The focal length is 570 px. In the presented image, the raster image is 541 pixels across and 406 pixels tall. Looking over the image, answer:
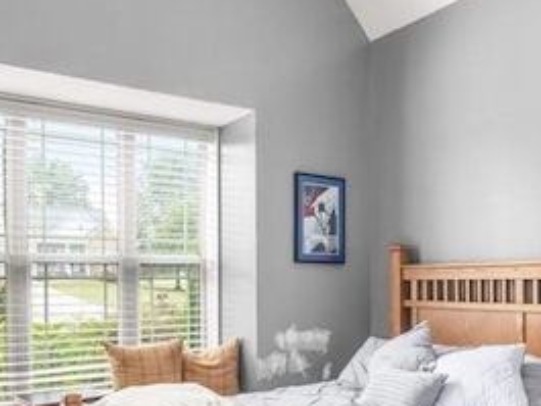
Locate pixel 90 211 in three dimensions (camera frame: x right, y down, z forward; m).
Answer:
(-1.04, 0.05, 3.20)

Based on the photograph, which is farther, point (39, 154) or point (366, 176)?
point (366, 176)

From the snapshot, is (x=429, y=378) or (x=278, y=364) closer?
(x=429, y=378)

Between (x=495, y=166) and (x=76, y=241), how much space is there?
2.32 m

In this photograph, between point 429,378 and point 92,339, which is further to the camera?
point 92,339

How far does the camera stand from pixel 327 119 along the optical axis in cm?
382

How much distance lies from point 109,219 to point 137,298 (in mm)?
503

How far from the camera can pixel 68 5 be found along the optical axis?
2831mm

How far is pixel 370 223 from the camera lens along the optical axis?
3.95 meters

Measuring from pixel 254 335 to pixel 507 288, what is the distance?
1.36 meters

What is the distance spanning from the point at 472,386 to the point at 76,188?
222 centimetres

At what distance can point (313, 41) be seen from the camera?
3800 millimetres

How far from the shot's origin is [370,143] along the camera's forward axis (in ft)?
13.1

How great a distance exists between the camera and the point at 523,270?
3071 mm

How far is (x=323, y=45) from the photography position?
12.6ft

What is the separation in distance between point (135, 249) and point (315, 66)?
5.25 ft

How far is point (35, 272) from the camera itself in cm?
296

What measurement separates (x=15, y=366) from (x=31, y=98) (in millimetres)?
1440

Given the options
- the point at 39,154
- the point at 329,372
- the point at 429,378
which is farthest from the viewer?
the point at 329,372

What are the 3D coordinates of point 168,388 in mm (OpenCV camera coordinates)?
(-423, 766, 2249)

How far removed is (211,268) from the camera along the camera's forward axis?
3.66 meters

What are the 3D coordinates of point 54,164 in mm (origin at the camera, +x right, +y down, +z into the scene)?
(-1205, -212, 3090)

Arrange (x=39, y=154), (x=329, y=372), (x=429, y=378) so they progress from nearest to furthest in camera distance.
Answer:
(x=429, y=378) → (x=39, y=154) → (x=329, y=372)
